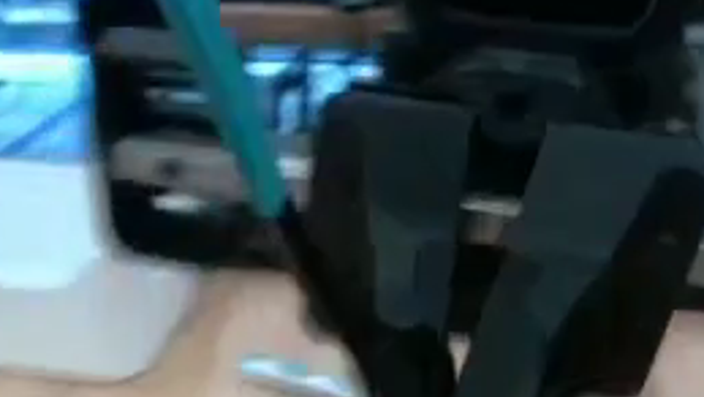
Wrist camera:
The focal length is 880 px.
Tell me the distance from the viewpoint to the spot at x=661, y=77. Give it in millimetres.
It's 200 mm away.
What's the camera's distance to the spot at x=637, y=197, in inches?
Roughly 6.6 in from the viewpoint.
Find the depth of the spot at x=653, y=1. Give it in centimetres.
Its depth is about 19.2 cm.
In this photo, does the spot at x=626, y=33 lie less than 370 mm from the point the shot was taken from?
Yes
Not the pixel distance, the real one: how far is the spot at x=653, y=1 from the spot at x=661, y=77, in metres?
They're about 0.016 m apart.
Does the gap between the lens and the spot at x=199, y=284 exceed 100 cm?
No
